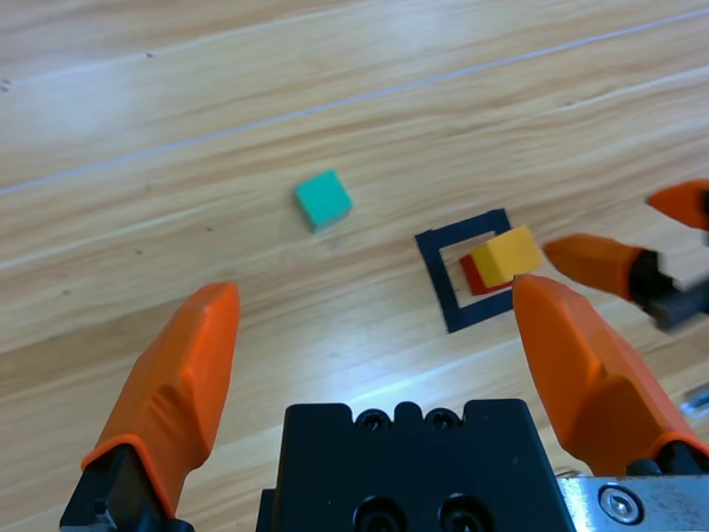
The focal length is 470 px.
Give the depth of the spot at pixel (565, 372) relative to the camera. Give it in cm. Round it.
Estimated at 11 centimeters.
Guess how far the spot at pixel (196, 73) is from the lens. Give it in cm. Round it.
Roughly 46 centimeters from the viewpoint.
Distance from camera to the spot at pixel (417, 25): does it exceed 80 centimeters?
Nope.
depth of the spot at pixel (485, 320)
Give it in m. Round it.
About 0.46 meters.
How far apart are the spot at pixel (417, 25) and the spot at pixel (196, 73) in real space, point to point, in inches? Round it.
Straight line: 9 inches.
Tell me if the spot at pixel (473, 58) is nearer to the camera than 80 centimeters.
Yep.
